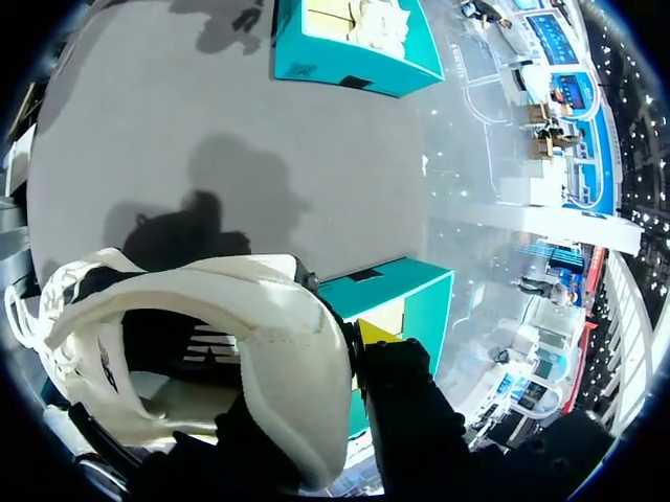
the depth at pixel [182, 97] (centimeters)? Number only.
24.1

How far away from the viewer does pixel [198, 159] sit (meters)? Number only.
0.283

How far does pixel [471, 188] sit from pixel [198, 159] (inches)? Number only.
30.1

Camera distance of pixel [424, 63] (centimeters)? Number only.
33.3

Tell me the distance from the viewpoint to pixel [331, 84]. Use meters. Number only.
0.362

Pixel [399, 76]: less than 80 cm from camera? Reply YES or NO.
YES

